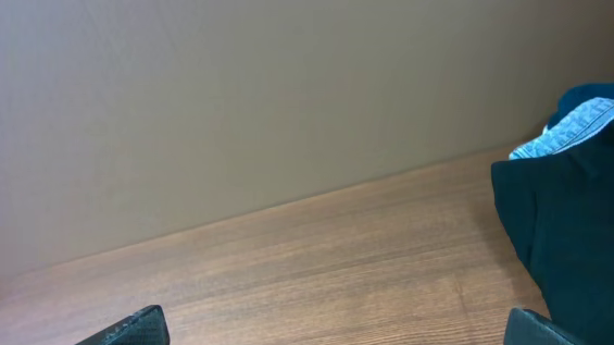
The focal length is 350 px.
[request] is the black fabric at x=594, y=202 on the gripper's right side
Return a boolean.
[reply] True
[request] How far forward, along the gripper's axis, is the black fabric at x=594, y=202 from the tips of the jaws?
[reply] About 233 millimeters
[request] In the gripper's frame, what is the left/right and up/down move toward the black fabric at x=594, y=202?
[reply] Right by 240 millimeters; down by 76 millimeters
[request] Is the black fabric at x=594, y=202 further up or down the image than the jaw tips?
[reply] Up
